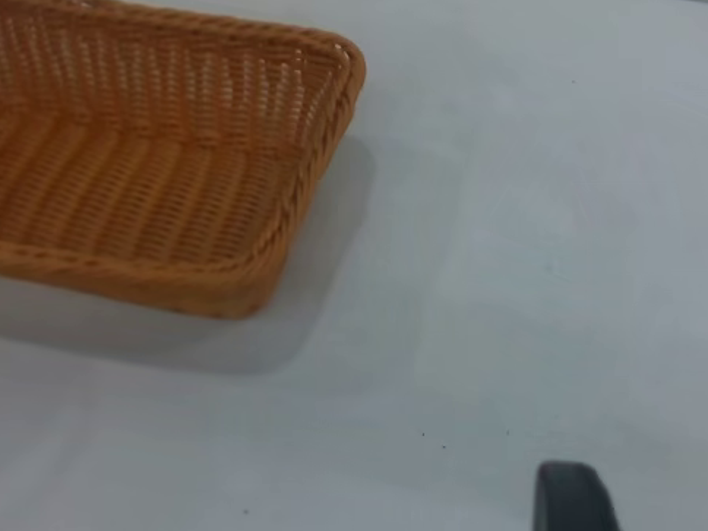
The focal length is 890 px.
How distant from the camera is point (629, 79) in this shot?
2.125 feet

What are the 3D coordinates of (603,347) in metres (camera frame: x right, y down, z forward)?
(0.144, 0.048, 0.512)

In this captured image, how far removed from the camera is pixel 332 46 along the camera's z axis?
53.8 cm

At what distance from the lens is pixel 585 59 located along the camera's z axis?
0.662 metres

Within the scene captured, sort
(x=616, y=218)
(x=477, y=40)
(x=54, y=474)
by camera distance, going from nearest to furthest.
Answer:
(x=54, y=474) → (x=616, y=218) → (x=477, y=40)

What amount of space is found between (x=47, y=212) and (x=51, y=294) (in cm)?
5.8

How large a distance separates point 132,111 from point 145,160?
38 millimetres

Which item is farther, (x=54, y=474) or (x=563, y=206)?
(x=563, y=206)

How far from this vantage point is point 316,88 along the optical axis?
1.827 feet

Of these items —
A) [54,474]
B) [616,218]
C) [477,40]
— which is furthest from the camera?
[477,40]

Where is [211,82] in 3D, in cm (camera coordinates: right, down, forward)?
(-9.1, -11.7, 58.0)

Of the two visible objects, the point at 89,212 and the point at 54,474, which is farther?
the point at 89,212

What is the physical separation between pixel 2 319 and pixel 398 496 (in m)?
0.258

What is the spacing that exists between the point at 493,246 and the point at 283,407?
0.170 m

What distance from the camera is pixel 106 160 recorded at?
598mm

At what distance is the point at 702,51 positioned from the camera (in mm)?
663

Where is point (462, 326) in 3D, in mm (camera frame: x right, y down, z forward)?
(64, 36, 523)

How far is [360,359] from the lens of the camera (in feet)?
1.679

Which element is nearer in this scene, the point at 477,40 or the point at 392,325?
the point at 392,325

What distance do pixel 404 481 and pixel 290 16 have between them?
393 mm

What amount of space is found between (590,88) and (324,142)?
9.79 inches

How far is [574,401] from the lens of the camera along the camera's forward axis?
490 millimetres

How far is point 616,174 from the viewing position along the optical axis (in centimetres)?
59.2
